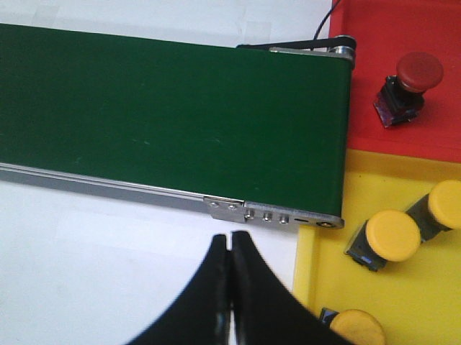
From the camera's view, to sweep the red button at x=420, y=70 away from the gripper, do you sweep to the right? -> Yes
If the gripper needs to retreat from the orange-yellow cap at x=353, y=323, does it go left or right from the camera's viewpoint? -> Left
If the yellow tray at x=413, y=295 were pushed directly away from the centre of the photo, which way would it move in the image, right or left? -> Right
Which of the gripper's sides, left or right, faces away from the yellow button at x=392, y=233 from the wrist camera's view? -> Left
